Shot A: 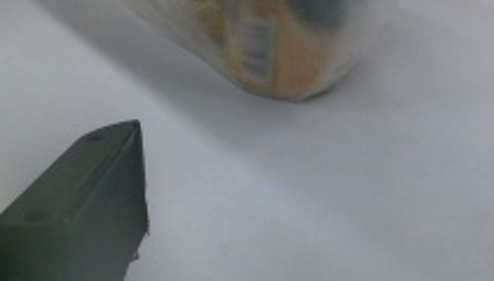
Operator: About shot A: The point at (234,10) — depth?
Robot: about 8.8 inches
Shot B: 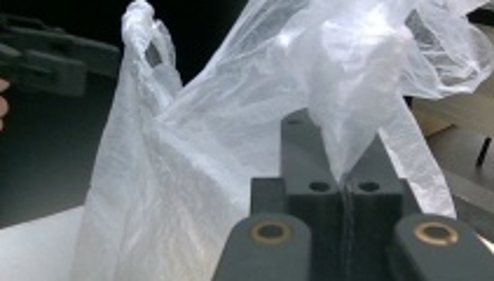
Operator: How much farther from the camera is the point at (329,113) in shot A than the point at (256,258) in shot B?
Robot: 6.9 inches
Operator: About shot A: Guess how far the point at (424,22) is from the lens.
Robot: about 11.8 inches
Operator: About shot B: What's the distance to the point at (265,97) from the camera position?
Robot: about 5.2 inches
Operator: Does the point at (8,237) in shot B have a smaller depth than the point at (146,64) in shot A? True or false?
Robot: false
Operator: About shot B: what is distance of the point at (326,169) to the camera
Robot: about 3.6 inches
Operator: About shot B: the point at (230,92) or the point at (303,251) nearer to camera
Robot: the point at (303,251)
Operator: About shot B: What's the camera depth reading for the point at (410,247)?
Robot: about 2.6 inches
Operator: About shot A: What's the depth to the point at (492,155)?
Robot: about 8.6 inches
